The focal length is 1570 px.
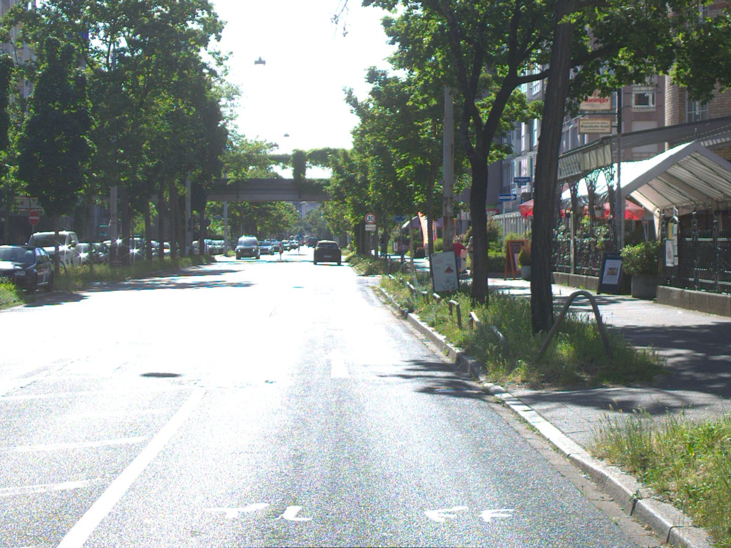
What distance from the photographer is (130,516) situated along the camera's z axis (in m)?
8.75

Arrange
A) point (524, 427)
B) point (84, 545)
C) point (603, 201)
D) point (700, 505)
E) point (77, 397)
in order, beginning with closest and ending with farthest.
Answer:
point (84, 545) < point (700, 505) < point (524, 427) < point (77, 397) < point (603, 201)

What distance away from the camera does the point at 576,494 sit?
9.80 metres

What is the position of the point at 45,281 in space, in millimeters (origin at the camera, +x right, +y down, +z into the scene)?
(-9396, 239, 45917)

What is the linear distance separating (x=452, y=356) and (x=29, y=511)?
538 inches

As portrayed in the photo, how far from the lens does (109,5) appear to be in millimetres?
69717

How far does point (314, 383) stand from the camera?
17568 mm

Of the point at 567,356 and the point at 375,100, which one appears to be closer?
the point at 567,356

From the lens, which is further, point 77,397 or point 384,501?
point 77,397

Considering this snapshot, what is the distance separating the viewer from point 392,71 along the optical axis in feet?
135

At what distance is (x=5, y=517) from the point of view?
8755 millimetres

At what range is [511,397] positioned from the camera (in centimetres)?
1634

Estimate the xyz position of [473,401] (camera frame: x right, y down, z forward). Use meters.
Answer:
(1.08, 1.27, 15.65)

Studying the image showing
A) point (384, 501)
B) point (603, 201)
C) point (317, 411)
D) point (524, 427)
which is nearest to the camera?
point (384, 501)

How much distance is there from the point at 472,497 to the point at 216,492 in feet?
5.20

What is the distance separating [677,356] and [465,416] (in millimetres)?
5252

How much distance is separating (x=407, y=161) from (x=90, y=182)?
37.6 ft

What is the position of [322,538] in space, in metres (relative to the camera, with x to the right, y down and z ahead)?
(-0.23, 1.39, 8.27)

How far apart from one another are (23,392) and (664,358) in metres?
7.15

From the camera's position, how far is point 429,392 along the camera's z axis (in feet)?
55.1

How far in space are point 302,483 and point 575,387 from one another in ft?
23.7

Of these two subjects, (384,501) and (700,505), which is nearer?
(700,505)

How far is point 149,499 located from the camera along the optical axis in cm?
931
